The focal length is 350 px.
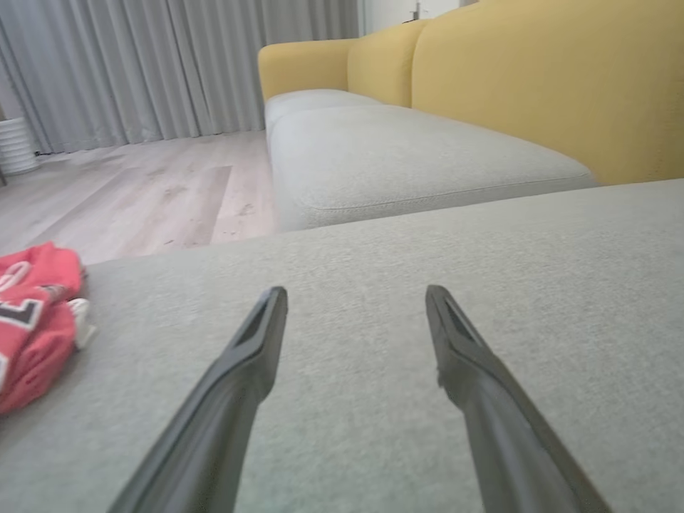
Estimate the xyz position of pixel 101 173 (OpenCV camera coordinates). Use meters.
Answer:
(-1.580, -0.546, 2.332)

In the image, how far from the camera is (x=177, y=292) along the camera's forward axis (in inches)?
10.19

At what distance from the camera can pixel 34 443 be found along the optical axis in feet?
0.503

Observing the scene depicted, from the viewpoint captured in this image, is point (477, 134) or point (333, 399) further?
point (477, 134)

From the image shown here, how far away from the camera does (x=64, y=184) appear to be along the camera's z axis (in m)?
2.167

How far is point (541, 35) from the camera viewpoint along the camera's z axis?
2.448 ft

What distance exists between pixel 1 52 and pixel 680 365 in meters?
4.354

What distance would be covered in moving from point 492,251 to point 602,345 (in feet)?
0.353

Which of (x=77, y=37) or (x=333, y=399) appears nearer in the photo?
(x=333, y=399)

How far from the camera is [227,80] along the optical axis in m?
3.280

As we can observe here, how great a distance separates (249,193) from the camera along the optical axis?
1703mm

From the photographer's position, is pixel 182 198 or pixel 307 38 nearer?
pixel 182 198

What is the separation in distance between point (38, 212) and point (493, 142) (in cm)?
208.2

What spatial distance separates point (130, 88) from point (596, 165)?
3.685m

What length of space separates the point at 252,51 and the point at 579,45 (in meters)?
3.197

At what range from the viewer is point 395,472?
128 mm

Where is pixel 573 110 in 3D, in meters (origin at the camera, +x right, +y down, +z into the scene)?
(0.469, -0.297, 0.682)

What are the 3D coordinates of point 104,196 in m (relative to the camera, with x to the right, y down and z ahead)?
(-1.249, -0.317, 1.864)

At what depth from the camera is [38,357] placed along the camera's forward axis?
175 mm

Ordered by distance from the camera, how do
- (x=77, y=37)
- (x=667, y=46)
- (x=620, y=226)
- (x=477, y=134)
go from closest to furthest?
(x=620, y=226)
(x=667, y=46)
(x=477, y=134)
(x=77, y=37)

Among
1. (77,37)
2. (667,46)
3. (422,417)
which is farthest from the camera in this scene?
(77,37)

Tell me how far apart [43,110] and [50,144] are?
0.283 m

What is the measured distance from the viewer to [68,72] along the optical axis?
9.850ft
